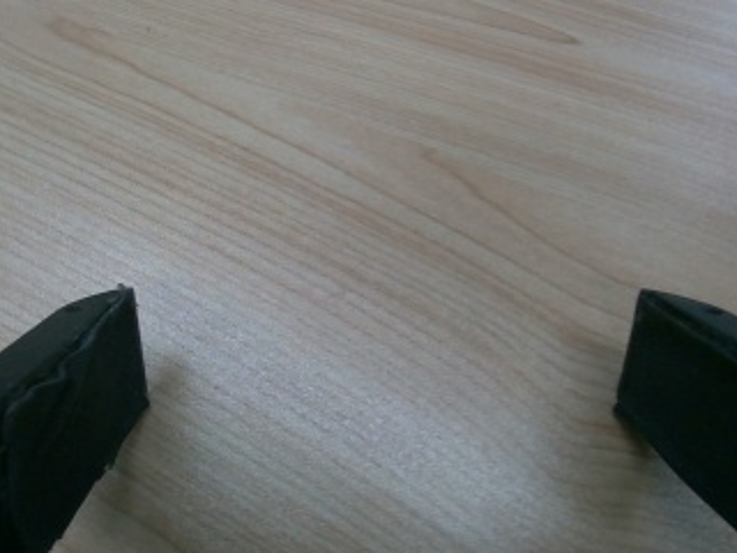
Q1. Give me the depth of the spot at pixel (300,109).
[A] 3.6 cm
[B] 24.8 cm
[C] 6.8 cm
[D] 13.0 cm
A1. [D]

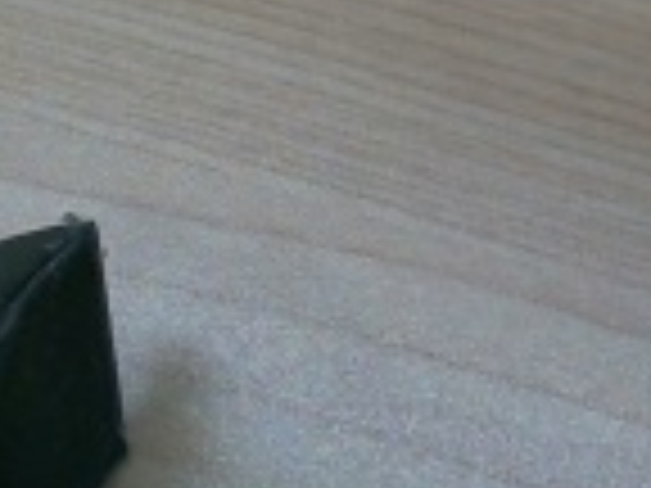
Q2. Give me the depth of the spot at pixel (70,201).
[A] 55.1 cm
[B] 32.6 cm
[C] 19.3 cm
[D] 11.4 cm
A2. [D]

